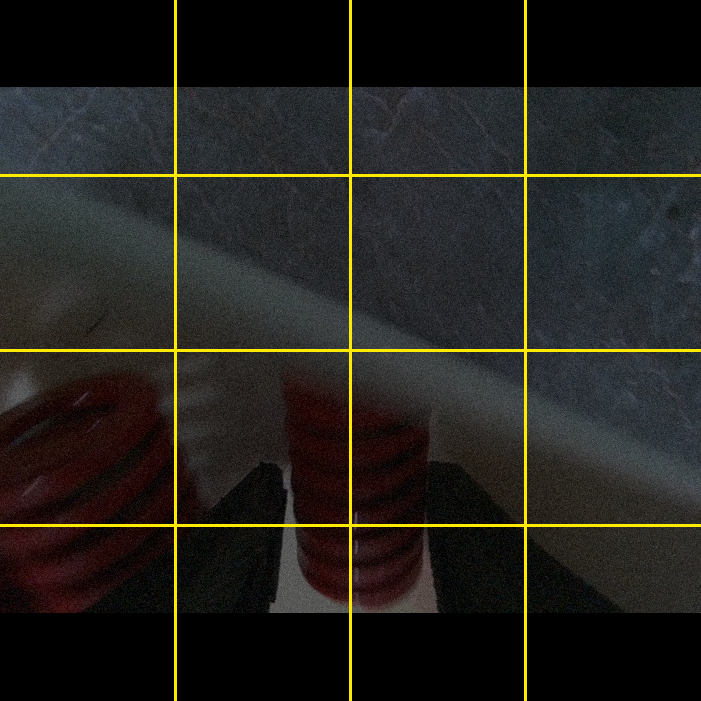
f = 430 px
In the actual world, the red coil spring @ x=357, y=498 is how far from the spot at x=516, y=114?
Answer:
~9.1 centimeters
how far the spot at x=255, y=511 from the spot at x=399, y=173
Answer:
~7.4 centimeters
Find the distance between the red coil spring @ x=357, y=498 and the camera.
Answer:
~8.6 centimeters
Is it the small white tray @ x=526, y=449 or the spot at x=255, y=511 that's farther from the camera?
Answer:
The small white tray @ x=526, y=449
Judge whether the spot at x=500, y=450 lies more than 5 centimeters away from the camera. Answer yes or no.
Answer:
Yes
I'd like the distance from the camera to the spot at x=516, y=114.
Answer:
~9.6 centimeters
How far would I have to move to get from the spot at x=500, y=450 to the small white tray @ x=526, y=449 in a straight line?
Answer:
~1.0 centimeters
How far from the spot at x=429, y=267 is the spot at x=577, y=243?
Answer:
~4.3 centimeters
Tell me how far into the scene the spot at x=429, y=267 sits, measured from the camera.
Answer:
~10.2 centimeters
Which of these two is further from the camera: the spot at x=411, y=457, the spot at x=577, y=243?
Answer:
The spot at x=577, y=243
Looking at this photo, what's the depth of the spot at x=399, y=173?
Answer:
~9.3 centimeters
